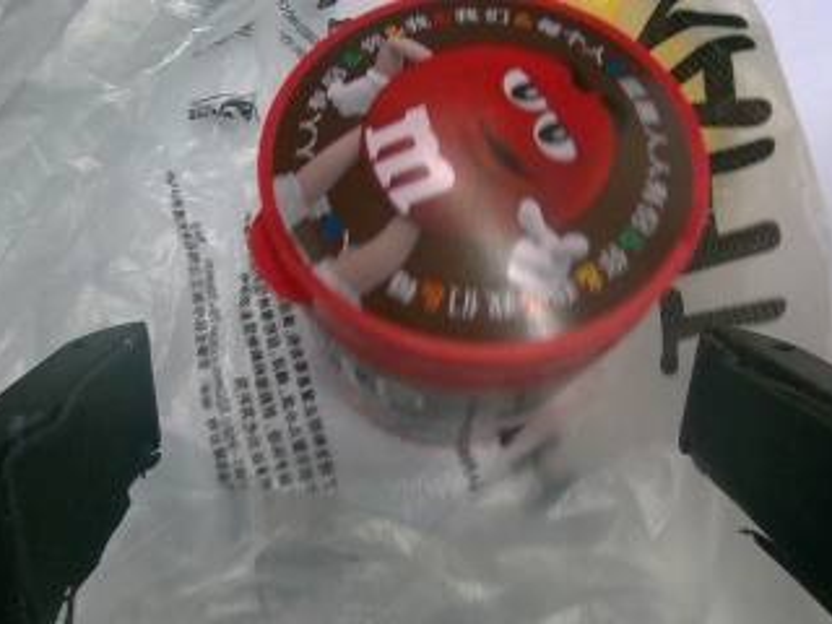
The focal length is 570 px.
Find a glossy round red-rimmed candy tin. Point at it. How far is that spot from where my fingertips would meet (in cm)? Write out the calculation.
Where the fingertips would meet: at (412, 344), depth ≈ 11.2 cm
Glossy round red-rimmed candy tin: at (484, 167), depth ≈ 7.6 cm
Ahead = object depth - fingertip depth = 7.6 - 11.2 = -3.6 cm
Right of the fingertips ≈ 0.7 cm
Down from the fingertips ≈ -2.6 cm
Total distance = √(ahead² + right² + down²) = √((-3.6)² + 0.7² + (-2.6)²) = 4.5 cm
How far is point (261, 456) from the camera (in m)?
0.138
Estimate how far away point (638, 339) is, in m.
0.126
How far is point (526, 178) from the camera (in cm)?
7.6
